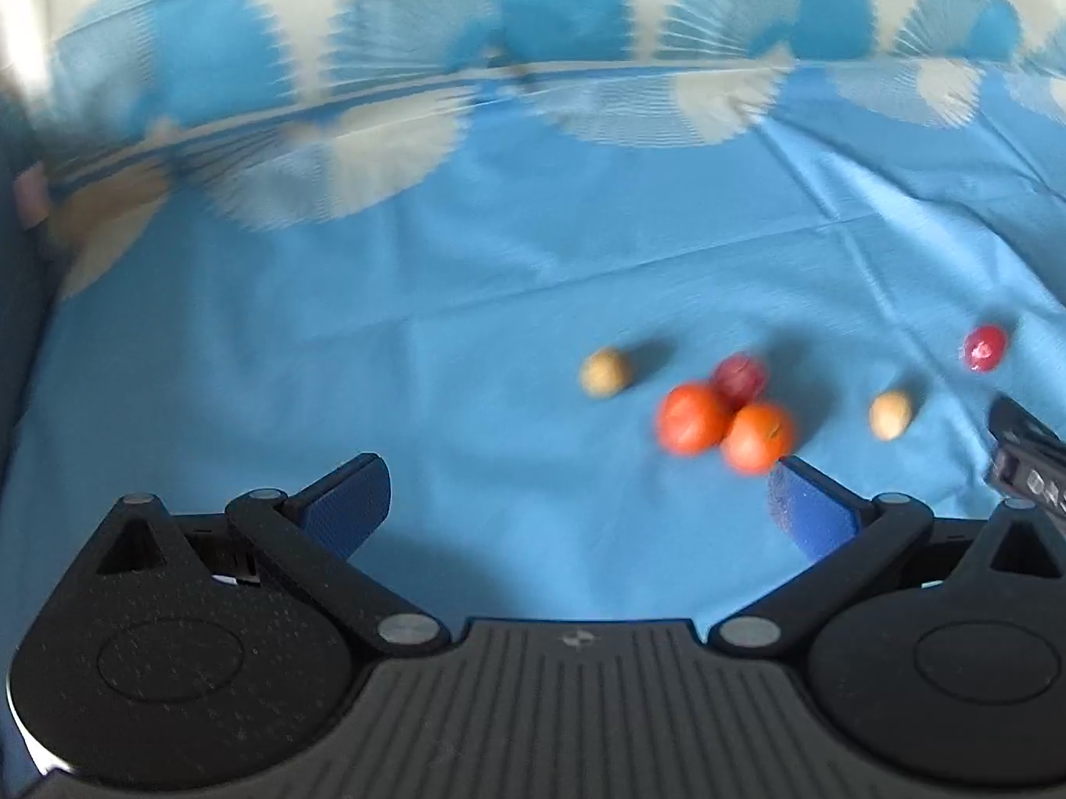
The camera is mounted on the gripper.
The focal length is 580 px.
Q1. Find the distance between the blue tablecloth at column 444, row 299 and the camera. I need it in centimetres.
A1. 35.9 cm

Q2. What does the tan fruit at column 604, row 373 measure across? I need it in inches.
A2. 1.1 in

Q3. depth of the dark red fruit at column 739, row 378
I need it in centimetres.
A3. 29.9 cm

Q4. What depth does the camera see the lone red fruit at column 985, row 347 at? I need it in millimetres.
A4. 314 mm

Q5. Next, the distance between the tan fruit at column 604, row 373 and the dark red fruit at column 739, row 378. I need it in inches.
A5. 2.8 in

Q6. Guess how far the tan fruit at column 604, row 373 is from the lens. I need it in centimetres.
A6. 31.1 cm

